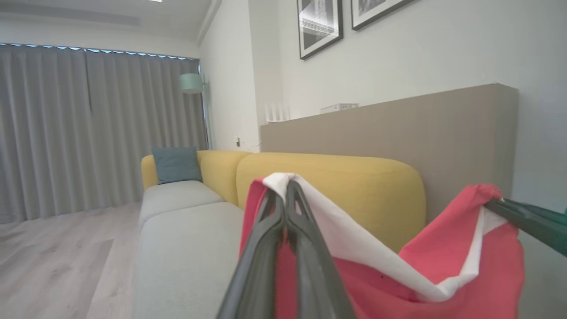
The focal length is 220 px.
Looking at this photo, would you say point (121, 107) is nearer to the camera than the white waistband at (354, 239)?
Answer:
No.
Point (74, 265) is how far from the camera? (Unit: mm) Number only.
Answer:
1416
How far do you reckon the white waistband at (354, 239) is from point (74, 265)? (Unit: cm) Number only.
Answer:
206.4
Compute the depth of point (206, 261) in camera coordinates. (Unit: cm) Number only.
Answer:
72.7
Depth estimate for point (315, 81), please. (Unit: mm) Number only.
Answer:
1591
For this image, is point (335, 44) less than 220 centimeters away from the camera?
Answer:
Yes.
